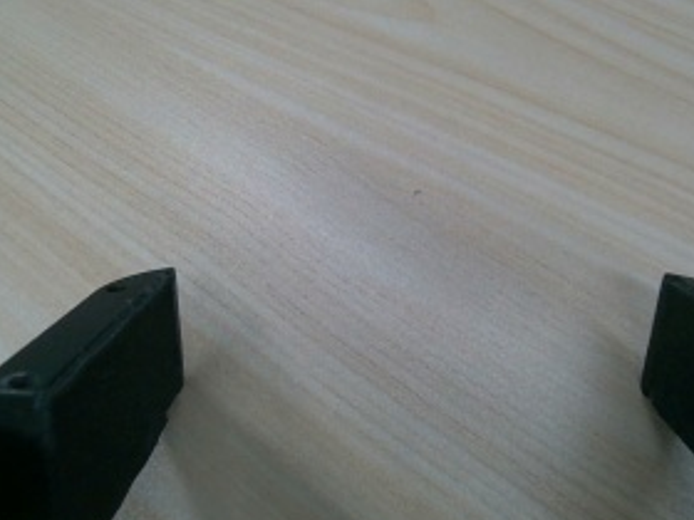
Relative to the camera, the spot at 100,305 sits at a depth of 7 cm.
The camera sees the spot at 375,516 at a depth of 9 cm.
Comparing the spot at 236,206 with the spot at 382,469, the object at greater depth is the spot at 236,206.
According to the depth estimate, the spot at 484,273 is 11 cm from the camera.
